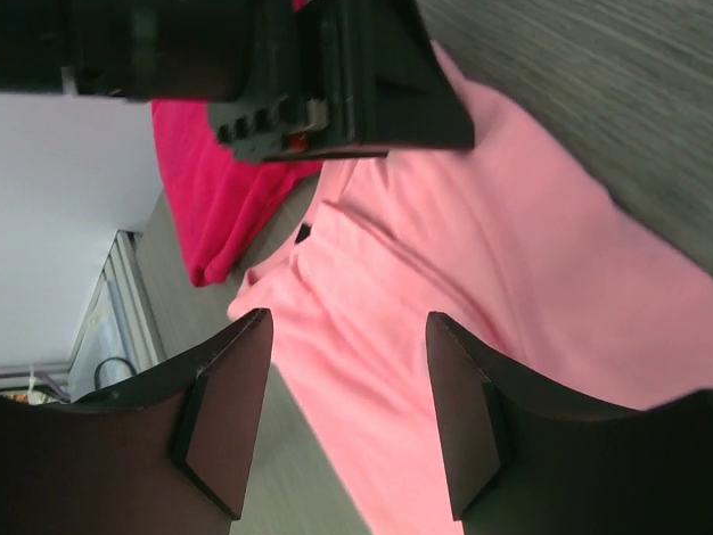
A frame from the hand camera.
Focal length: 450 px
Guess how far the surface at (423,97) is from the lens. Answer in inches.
7 in

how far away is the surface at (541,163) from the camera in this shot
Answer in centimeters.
19 cm

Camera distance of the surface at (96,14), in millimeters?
120 mm

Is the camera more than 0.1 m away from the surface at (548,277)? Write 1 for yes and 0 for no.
1

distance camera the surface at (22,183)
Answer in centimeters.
48 cm

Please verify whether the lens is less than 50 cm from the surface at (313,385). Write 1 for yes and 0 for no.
1

